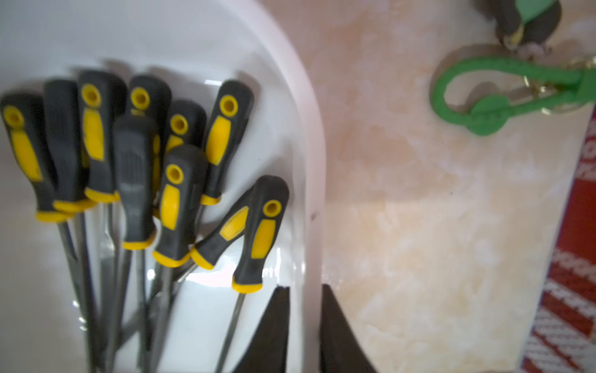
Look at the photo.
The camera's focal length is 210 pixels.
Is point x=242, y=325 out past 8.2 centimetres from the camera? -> yes
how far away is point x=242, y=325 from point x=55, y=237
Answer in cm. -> 12.0 centimetres
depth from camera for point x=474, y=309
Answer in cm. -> 15.5 centimetres
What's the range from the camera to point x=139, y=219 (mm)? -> 99 millimetres
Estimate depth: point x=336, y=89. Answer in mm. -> 118 millimetres
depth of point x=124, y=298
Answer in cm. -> 13.1 centimetres
